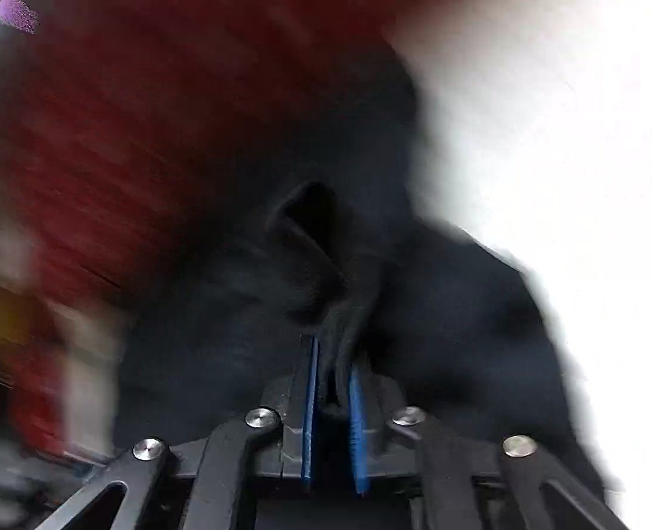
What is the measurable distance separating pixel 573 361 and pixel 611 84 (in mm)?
121

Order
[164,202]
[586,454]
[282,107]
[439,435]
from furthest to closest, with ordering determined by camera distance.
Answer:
[164,202], [282,107], [586,454], [439,435]

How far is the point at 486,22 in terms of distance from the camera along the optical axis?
0.173 metres

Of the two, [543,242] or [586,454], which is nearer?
[586,454]

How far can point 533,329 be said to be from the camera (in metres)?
0.120

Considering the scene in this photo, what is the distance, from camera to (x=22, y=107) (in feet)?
0.847

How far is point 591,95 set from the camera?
120 mm

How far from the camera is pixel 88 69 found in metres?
0.249

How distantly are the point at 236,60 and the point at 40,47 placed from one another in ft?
0.647

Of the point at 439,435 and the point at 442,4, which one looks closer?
the point at 439,435

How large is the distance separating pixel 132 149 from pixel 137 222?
0.404ft

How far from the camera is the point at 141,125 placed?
0.316 m

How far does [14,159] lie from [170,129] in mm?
217

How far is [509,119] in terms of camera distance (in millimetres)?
150

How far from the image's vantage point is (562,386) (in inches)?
4.22

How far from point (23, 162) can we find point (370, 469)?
473mm

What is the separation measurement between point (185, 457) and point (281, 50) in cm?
30.9

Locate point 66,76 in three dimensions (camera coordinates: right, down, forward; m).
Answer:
(-0.246, -0.176, 0.247)

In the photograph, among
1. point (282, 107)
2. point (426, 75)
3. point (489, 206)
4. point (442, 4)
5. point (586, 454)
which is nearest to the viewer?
point (586, 454)

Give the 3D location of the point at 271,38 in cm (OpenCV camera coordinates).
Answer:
(-4.6, -19.1, 26.6)

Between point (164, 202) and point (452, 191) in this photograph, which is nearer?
point (452, 191)

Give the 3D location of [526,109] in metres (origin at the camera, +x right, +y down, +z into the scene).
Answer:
(0.096, -0.073, 0.145)

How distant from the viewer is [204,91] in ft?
0.980
